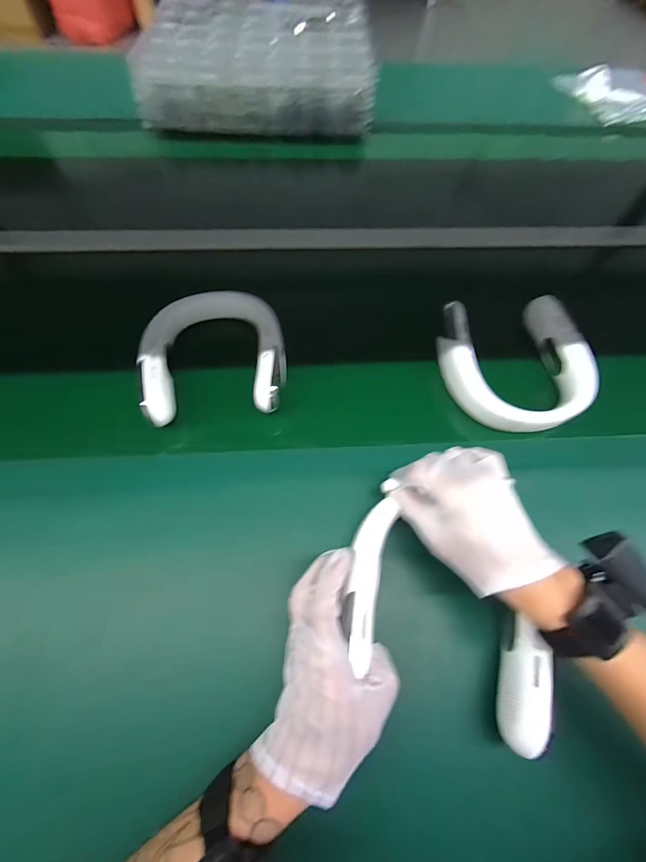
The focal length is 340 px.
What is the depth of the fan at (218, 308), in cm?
46.4
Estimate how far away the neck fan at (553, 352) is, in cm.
47.1
